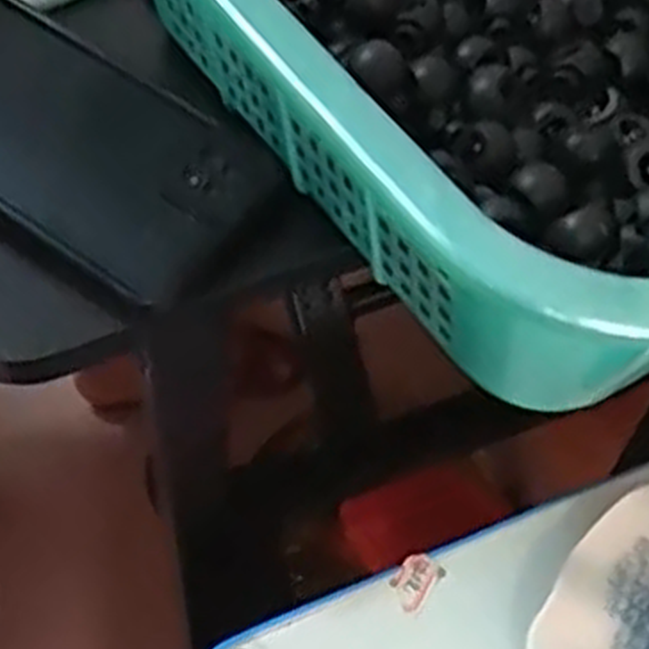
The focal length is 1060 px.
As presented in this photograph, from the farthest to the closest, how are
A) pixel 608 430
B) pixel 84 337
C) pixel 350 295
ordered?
pixel 608 430 > pixel 350 295 > pixel 84 337

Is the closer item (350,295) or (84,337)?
(84,337)

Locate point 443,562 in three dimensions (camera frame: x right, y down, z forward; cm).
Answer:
(4.5, 9.2, 41.2)

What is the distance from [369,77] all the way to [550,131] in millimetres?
59

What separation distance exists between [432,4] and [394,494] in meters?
0.310

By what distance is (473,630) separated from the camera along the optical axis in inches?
15.78

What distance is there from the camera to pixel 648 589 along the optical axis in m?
0.390

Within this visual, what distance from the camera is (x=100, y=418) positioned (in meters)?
1.176

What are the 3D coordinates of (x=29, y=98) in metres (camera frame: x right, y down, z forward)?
(-0.109, -0.083, 0.390)

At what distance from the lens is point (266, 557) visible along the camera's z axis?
58.3cm

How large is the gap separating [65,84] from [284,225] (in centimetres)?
10.3

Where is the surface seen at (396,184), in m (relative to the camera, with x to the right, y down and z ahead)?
(0.016, -0.033, 0.260)

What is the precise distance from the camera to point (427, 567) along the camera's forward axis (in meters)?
0.409

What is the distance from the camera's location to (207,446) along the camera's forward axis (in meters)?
0.544

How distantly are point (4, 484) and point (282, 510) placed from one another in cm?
70.6

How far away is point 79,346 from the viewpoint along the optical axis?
1.125 ft

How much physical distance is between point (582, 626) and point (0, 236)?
244mm

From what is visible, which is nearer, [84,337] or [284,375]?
[84,337]

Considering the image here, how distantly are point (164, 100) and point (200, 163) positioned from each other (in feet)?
0.107

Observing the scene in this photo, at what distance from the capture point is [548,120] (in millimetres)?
341

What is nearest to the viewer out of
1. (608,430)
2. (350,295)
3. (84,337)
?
(84,337)

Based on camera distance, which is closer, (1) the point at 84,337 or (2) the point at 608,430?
(1) the point at 84,337

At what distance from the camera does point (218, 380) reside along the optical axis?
1.734ft
